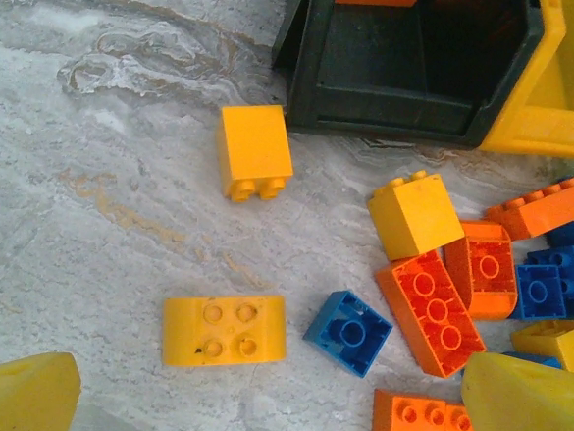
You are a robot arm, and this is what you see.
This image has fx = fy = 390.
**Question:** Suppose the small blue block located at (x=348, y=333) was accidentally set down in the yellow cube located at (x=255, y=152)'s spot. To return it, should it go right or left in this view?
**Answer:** Right.

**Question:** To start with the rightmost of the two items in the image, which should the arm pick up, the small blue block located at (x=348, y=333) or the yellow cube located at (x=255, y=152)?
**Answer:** The small blue block.

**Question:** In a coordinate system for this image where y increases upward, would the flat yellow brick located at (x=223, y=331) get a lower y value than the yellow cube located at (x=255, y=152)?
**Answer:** Yes.

